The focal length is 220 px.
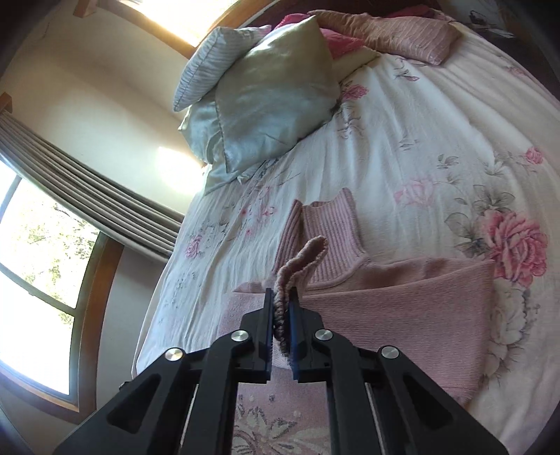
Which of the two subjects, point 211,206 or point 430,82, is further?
point 211,206

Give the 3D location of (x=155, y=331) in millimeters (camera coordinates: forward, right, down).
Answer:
(707, -512, 383)

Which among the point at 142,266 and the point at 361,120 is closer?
the point at 361,120

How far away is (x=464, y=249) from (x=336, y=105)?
0.549m

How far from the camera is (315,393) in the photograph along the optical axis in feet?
0.799

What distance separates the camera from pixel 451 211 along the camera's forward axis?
249 mm

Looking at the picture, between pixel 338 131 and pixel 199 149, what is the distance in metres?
0.666

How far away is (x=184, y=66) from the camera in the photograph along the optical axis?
1.157 m

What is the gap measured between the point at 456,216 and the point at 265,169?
574mm

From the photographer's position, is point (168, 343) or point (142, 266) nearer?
point (168, 343)

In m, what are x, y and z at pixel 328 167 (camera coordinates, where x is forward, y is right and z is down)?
(0.478, 0.114, -0.165)

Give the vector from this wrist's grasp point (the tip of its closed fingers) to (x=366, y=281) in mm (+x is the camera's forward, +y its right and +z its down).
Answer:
(147, 118, 24)

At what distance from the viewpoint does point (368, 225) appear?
342 mm

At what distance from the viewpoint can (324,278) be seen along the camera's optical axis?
0.320 metres

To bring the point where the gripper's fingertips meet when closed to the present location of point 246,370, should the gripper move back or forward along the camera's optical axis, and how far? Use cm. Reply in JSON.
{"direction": "back", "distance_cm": 6.3}

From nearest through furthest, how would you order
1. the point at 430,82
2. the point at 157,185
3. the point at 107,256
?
1. the point at 430,82
2. the point at 107,256
3. the point at 157,185

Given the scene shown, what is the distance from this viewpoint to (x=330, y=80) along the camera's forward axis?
509mm

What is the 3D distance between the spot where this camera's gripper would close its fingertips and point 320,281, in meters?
0.205

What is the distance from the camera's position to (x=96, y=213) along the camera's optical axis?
37.49 inches

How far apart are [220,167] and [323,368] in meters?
0.857

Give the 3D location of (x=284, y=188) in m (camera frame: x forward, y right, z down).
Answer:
(0.552, 0.011, -0.129)

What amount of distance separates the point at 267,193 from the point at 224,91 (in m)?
0.428

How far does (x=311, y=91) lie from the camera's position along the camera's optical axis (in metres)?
0.520

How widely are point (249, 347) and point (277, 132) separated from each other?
65.1 centimetres

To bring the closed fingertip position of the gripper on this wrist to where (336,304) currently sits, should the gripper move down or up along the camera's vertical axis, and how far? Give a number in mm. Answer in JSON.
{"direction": "down", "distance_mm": 36}

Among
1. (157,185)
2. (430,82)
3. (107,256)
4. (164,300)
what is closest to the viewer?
(430,82)

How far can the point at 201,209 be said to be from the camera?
87.0cm
